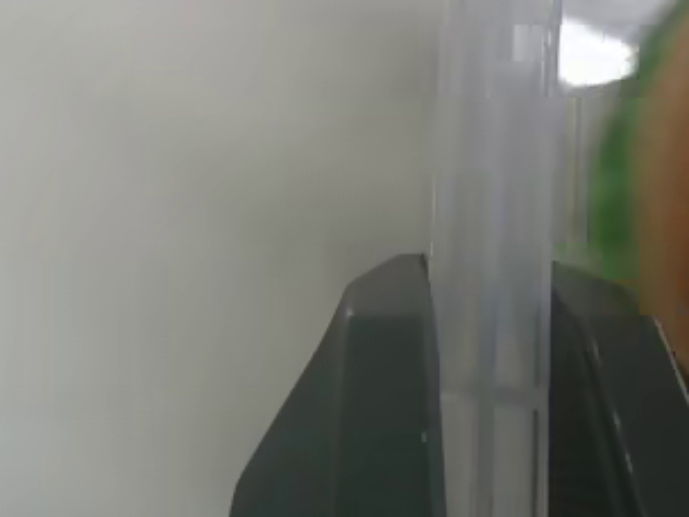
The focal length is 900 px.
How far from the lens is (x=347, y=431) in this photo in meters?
0.07

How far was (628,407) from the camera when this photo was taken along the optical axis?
6.8 cm

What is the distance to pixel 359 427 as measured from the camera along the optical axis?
67mm

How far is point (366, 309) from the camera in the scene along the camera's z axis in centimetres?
7.7

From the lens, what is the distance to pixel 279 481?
0.07 m

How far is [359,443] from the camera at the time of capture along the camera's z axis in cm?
6.6

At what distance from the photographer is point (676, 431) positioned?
0.07m
